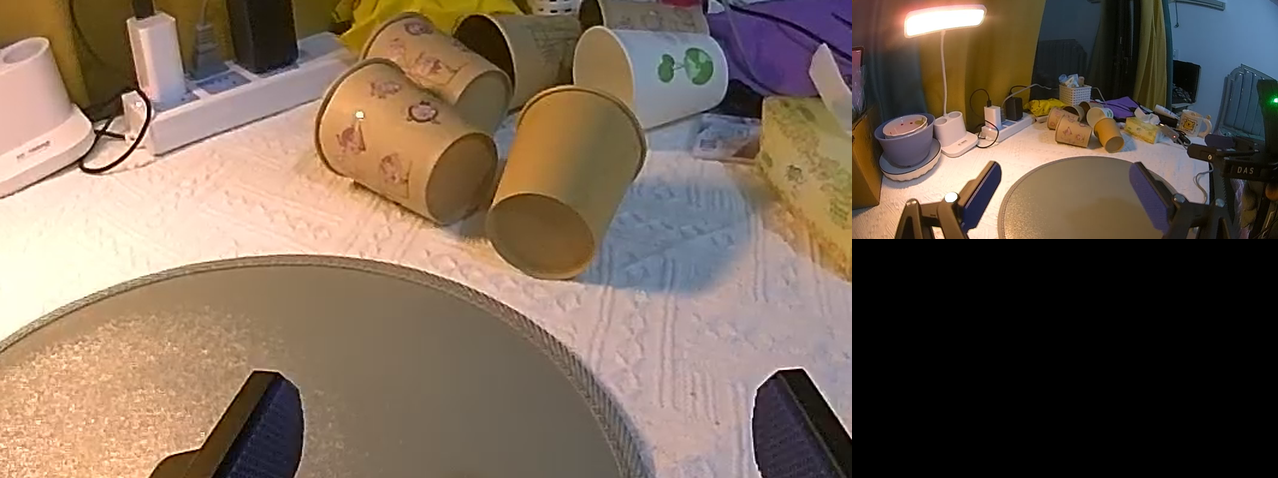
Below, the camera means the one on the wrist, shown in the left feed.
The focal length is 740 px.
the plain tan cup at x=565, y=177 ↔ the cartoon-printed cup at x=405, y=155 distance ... 87 millimeters.
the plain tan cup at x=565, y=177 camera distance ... 332 millimeters.
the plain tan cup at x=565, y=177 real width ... 57 millimeters.
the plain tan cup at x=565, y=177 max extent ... 96 millimeters.
